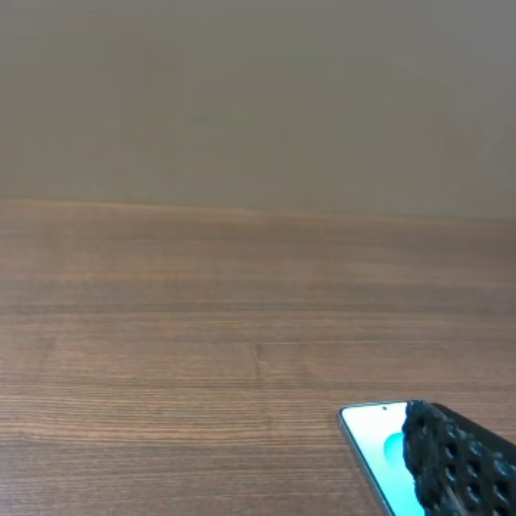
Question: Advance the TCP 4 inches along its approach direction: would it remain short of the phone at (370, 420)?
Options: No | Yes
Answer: Yes

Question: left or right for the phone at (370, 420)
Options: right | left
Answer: right

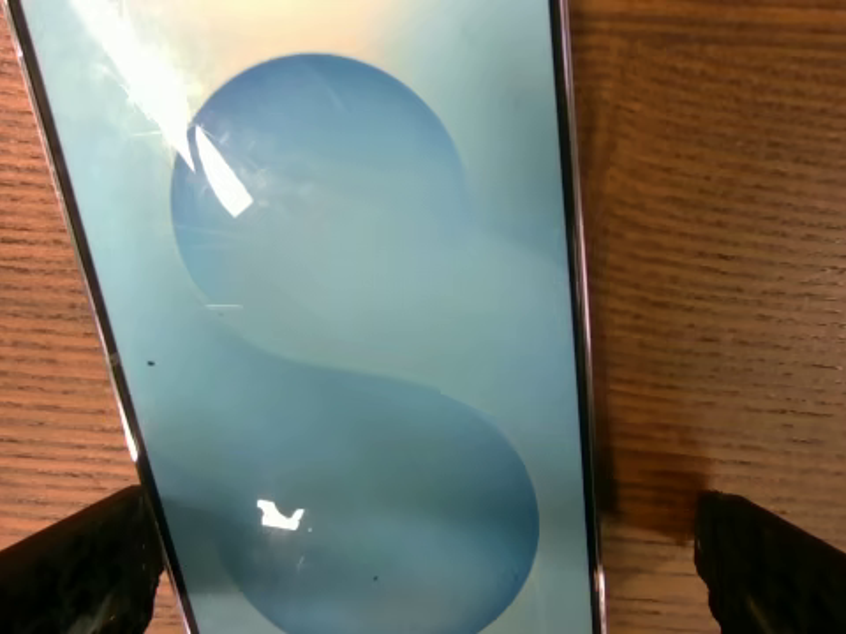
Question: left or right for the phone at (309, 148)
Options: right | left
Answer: left

